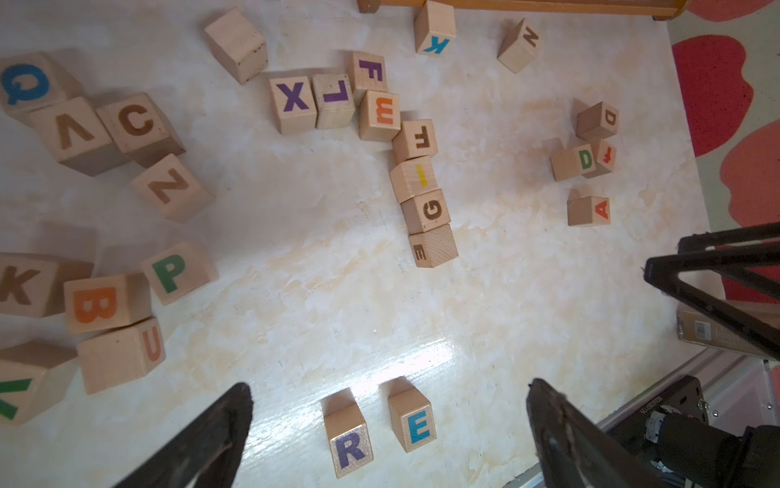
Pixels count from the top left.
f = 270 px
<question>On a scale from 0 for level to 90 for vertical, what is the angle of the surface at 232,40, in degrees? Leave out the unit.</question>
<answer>1</answer>
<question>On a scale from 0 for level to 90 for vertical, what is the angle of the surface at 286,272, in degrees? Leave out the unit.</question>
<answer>0</answer>
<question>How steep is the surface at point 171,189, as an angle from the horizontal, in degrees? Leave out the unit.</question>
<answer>1</answer>
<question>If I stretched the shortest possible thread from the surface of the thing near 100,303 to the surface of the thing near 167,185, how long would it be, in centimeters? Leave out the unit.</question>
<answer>4</answer>
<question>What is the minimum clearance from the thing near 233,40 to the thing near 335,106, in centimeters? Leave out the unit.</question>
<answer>4</answer>
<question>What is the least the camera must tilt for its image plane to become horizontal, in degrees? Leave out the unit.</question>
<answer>20</answer>
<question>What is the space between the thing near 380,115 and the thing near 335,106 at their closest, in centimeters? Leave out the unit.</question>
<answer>1</answer>
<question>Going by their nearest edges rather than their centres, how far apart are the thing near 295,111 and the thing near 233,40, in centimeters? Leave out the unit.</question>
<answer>2</answer>
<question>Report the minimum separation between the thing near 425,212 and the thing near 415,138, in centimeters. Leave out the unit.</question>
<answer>3</answer>
